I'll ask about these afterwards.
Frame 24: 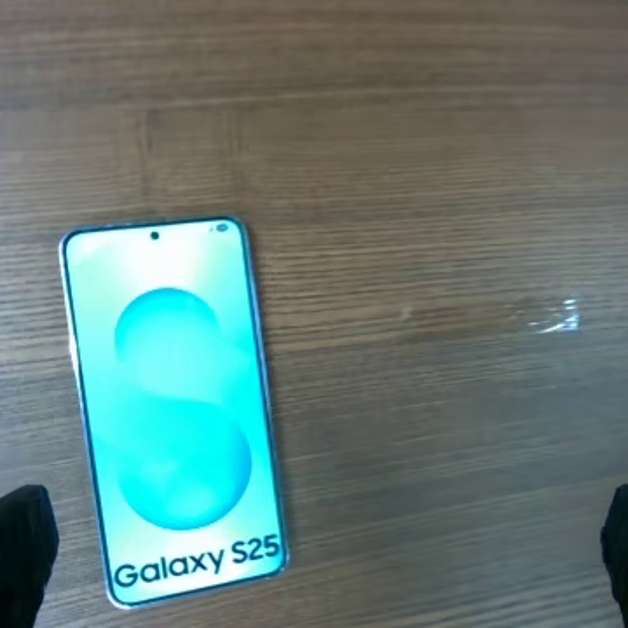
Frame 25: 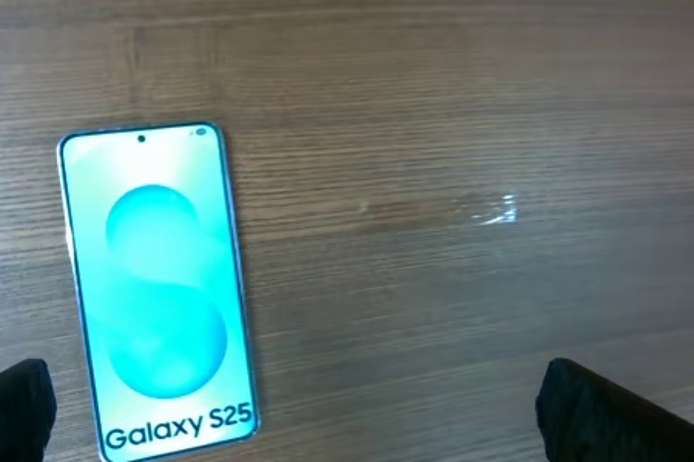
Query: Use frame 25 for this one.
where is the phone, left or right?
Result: left
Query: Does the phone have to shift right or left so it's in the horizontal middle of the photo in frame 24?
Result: right
